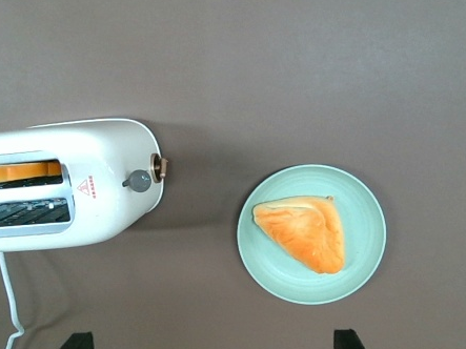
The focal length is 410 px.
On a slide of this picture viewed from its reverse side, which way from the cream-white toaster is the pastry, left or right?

Left.

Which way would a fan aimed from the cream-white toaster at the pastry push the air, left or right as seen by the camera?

Right.

